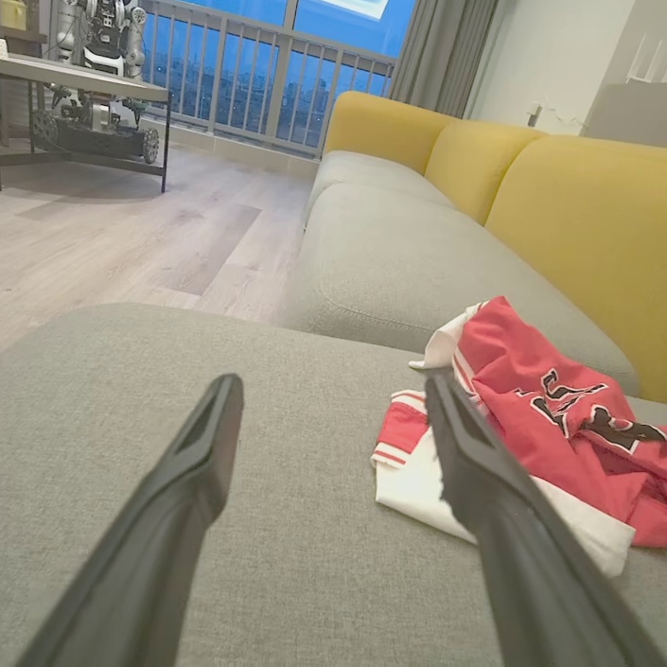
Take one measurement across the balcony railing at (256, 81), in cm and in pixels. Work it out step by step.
Physical size ≈ 74.6 cm
Endpoints: (242, 138), (270, 29)
Size in the image = √((270 - 242)² + (138 - 29)²) = 113 px
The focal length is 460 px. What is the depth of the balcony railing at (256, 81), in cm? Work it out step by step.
Distance = focal length × physical size / size in the image = 460 × 74.6 / 113 = 303.7 cm
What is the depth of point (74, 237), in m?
1.45
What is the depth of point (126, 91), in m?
1.76
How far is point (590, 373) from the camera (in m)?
0.41
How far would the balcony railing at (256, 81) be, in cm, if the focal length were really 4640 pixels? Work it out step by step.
Distance = focal length × physical size / size in the image = 4640 × 74.6 / 113 = 3063.2 cm
